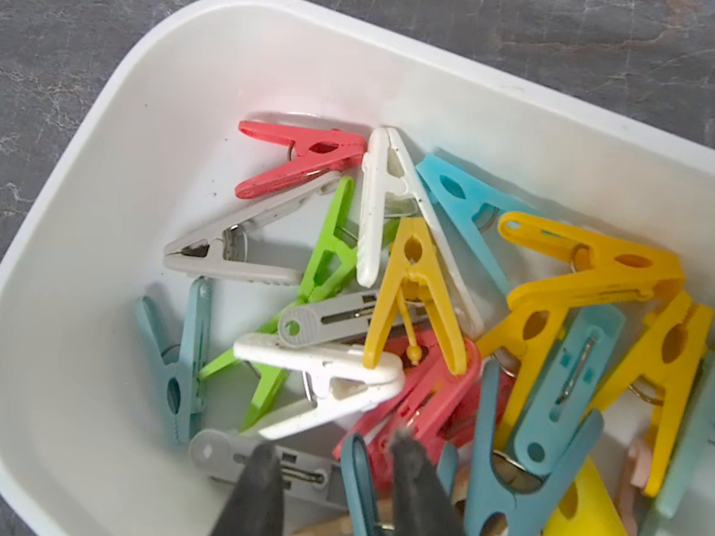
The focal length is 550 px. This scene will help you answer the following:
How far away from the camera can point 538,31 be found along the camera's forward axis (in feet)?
0.711

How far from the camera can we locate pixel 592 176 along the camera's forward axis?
0.165 metres

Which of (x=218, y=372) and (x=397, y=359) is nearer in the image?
(x=397, y=359)

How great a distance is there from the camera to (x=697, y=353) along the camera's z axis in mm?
176

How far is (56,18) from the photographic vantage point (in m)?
0.275

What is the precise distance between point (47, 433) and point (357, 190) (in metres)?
0.131

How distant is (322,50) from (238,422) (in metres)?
0.131

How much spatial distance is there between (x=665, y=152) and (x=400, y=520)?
104 millimetres

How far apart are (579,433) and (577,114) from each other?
0.272 feet

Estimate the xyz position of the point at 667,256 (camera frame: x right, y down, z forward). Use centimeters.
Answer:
(9.6, -0.5, 18.0)

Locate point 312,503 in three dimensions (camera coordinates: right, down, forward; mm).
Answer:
(-16, 73, 205)

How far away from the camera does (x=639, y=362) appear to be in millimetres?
180

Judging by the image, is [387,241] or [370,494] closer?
[370,494]

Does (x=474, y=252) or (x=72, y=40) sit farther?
(x=72, y=40)

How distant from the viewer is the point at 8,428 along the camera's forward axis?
0.562 ft

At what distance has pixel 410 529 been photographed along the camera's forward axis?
86 millimetres

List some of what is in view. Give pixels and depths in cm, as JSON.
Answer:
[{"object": "dark teal clothespin", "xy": [361, 495], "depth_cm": 17.9}]

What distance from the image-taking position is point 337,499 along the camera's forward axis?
19.7 centimetres
